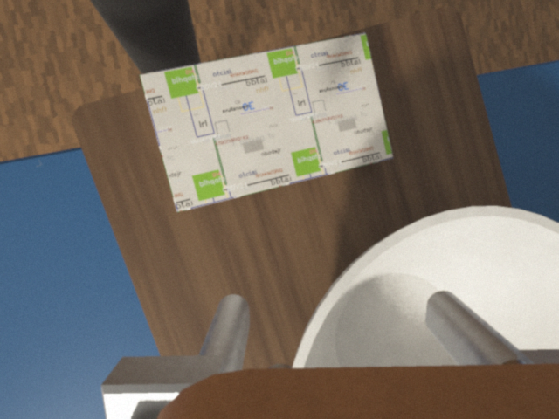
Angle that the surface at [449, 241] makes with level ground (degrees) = 59
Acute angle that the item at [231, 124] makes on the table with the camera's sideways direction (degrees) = 14
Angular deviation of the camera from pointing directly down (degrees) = 9
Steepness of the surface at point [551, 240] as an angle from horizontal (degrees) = 71
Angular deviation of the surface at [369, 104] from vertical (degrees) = 90
